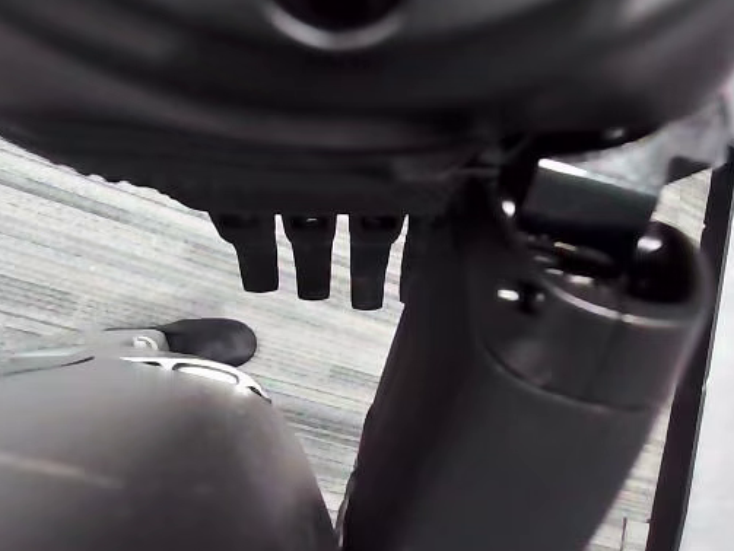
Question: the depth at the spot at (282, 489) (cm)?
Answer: That's 9.4 centimetres.

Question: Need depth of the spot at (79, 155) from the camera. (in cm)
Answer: Around 6.3 centimetres.

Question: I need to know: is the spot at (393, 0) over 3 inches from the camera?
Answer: Nope

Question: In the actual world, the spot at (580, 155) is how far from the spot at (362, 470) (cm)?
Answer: My estimate is 6.2 centimetres.

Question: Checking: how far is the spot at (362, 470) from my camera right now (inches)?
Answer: It's roughly 3.1 inches from the lens.

